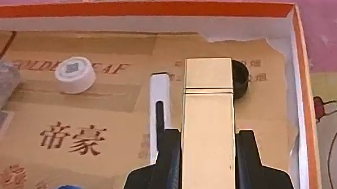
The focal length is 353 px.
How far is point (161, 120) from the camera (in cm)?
19.4
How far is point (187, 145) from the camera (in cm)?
11.3
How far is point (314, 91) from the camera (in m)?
0.241
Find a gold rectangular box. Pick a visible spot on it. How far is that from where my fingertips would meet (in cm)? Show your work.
Where the fingertips would meet: at (214, 145), depth ≈ 12.9 cm
Gold rectangular box: at (208, 137), depth ≈ 11.5 cm
Forward = object depth − fingertip depth = 11.5 − 12.9 = -1.4 cm
Right of the fingertips ≈ -0.2 cm
Down from the fingertips ≈ -0.7 cm
Straight-line distance = √(forward² + right² + down²) = √((-1.4)² + (-0.2)² + (-0.7)²) = 1.6 cm
